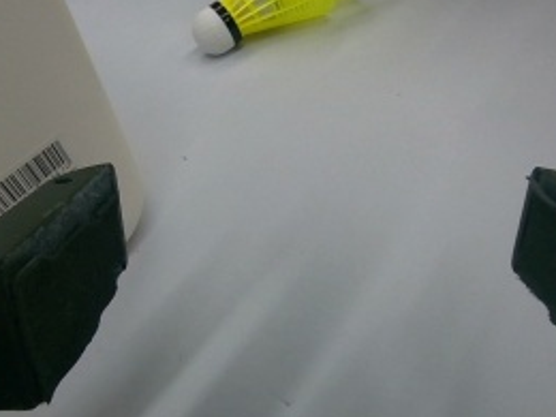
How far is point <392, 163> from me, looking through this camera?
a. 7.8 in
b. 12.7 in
a
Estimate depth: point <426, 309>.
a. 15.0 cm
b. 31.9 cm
a
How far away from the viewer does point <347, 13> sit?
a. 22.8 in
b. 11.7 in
b
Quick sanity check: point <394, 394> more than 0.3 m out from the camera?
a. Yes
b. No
b
